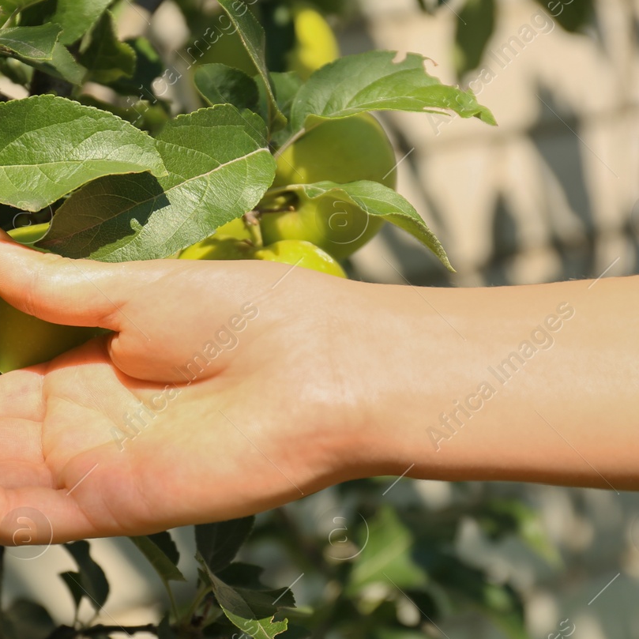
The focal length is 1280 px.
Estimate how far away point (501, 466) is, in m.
0.431
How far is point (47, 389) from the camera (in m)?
0.448
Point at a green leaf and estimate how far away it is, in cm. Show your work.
Location: (173, 198)
Endpoints: (54, 251), (264, 133)
Apparent span = sqrt((264 - 54)^2 + (251 - 133)^2) = 241 px
True span: about 7.5 cm
Depth = focal length * true span / apparent span = 1280 * 7.5 / 241 = 39.8 cm
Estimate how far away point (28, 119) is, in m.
0.383
